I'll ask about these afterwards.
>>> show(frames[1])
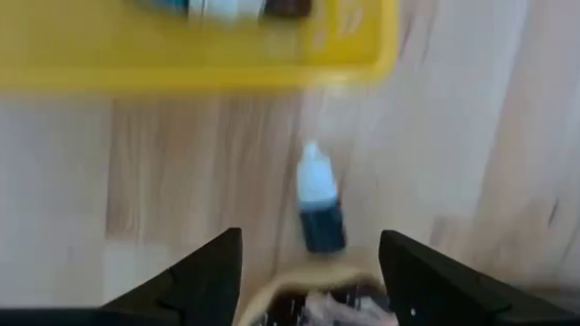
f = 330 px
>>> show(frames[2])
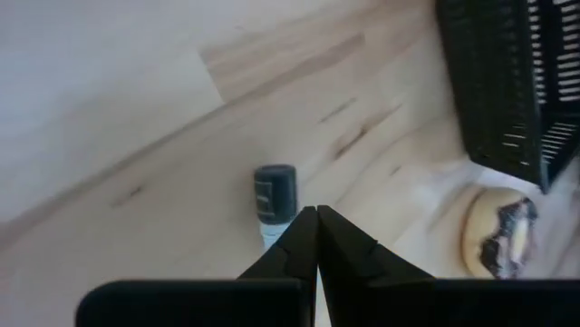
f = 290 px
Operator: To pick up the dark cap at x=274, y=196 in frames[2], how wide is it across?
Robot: 0.018 m.
